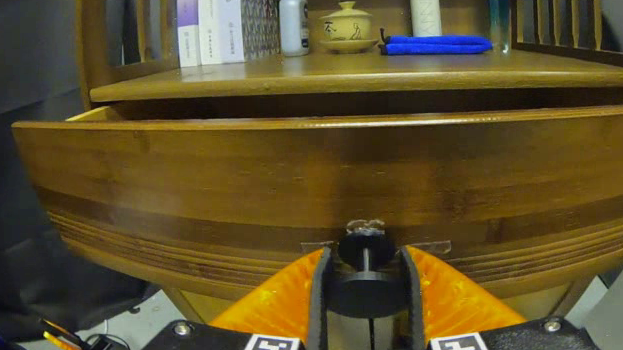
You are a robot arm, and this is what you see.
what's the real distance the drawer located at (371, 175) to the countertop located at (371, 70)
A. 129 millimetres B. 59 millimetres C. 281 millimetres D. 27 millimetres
A
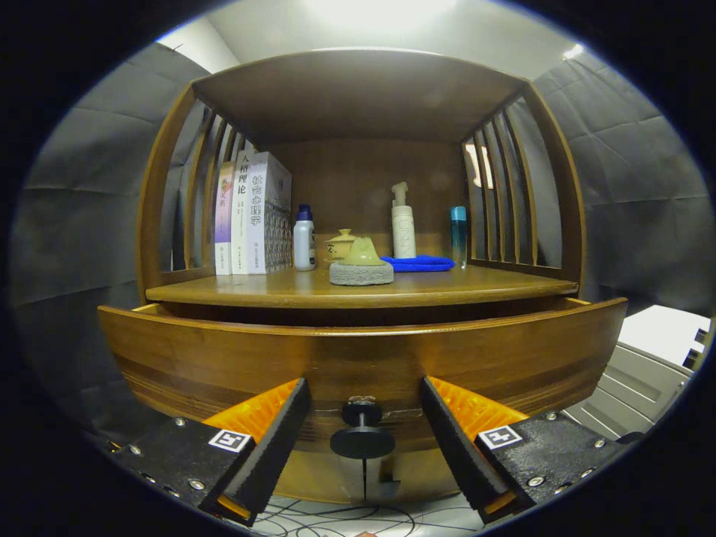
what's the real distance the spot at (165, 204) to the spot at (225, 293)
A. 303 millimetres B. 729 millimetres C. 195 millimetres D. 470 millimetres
C
